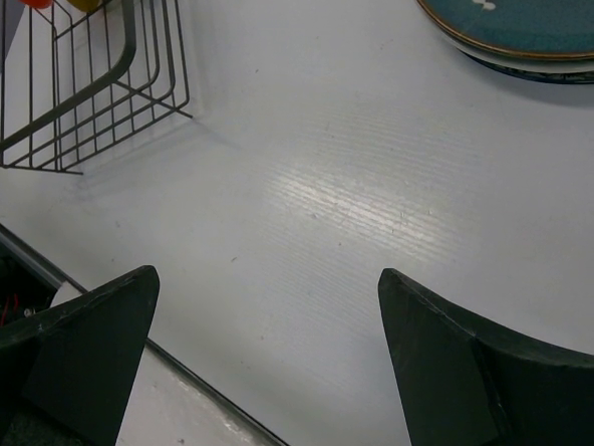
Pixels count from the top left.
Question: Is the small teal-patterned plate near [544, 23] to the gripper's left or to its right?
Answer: right

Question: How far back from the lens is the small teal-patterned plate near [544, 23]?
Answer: roughly 23.4 cm

